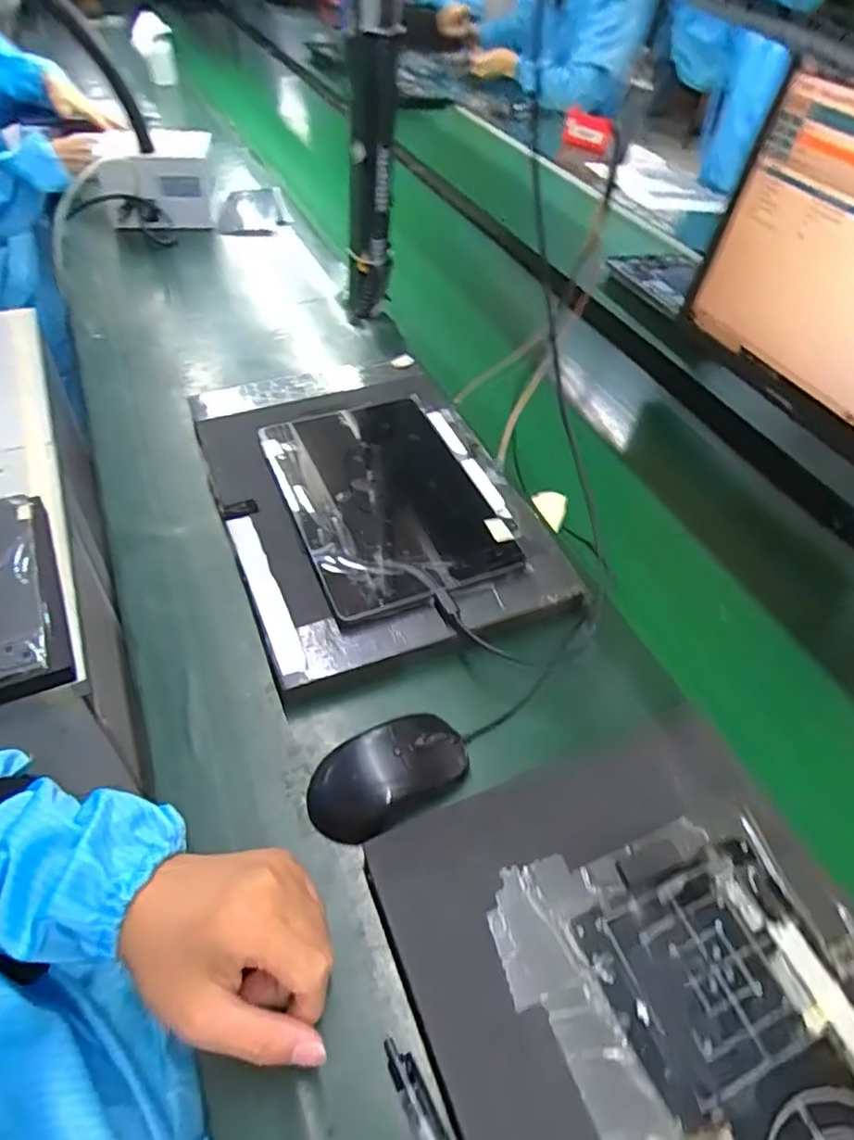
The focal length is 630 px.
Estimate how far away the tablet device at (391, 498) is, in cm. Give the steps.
Opposite edges: (346, 409), (417, 608)
Actual size ≈ 19.3 cm
Apparent size = √((417 − 346)² + (608 − 409)²) = 211 px
Depth = focal length × actual size / apparent size = 630 × 19.3 / 211 = 57.6 cm
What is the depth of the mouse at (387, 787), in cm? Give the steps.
Opposite edges: (310, 822), (462, 737)
Actual size ≈ 11.8 cm
Apparent size = √((462 − 310)² + (822 − 737)²) = 174 px
Depth = focal length × actual size / apparent size = 630 × 11.8 / 174 = 42.7 cm
